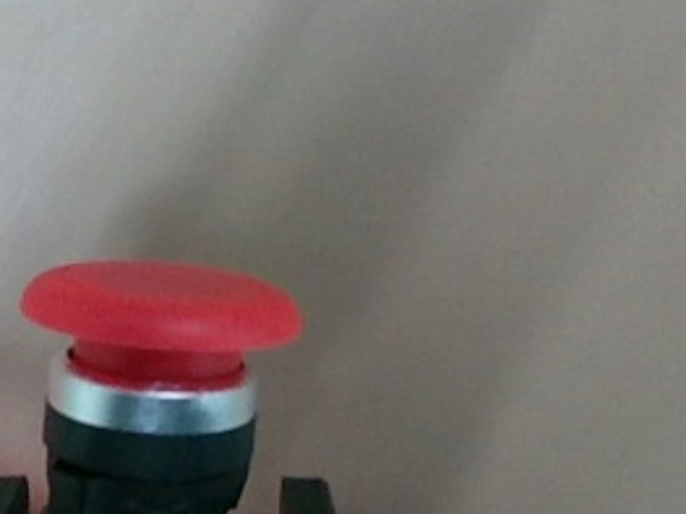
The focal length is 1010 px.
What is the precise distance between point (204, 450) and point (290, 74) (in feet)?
0.410

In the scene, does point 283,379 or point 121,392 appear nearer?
point 121,392

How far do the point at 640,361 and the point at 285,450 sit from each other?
9.4cm

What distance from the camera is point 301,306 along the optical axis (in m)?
0.248

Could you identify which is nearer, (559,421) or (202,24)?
(202,24)

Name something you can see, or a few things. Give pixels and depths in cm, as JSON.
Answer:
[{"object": "red button", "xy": [155, 390], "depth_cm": 12.9}]

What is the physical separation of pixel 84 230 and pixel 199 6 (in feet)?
0.192

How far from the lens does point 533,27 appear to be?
25.0 cm

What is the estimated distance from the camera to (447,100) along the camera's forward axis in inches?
9.74

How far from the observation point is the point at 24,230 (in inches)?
8.95

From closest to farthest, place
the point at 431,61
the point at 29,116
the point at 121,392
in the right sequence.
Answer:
the point at 121,392
the point at 29,116
the point at 431,61

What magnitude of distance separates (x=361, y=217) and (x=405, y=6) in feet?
0.170

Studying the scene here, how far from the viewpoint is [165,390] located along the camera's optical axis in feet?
0.426

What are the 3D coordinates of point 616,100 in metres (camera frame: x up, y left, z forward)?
(0.039, -0.067, 0.259)

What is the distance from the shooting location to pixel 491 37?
9.75 inches

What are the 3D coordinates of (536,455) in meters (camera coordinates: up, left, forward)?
(-0.049, -0.048, 0.270)

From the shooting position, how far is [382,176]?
0.247 metres

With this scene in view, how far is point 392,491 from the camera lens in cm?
26.2
